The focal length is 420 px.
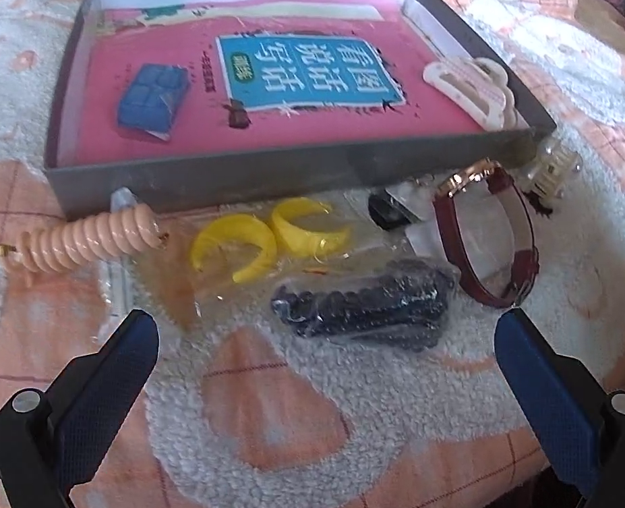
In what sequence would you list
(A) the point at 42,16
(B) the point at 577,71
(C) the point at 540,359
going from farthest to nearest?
(B) the point at 577,71 → (A) the point at 42,16 → (C) the point at 540,359

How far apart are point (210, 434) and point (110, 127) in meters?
0.173

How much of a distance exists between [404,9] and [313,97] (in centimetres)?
20.1

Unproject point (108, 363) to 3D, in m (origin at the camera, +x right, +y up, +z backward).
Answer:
(-0.047, -0.027, -0.086)

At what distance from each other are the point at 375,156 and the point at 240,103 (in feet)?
0.313

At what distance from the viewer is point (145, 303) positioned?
15.2 cm

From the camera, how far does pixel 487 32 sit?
37.6 cm

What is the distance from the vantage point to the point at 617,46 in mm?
510

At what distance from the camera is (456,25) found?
0.309m

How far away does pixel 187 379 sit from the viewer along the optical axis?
15.4 cm

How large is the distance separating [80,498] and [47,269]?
0.093 metres

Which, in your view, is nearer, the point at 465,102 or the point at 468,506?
the point at 468,506

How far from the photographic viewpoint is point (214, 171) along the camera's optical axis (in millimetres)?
176

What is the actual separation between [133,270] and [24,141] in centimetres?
13.2

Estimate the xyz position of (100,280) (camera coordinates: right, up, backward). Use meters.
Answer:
(-0.094, -0.014, -0.168)

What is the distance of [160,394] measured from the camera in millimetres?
147

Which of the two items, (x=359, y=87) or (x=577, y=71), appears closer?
(x=359, y=87)

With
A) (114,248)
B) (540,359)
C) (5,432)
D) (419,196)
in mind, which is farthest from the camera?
(419,196)

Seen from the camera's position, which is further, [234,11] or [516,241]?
[234,11]

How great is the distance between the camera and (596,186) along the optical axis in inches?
10.10

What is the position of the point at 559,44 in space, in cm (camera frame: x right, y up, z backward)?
(31.5, 25.6, -40.9)

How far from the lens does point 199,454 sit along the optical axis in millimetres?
141

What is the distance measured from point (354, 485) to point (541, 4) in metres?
0.636
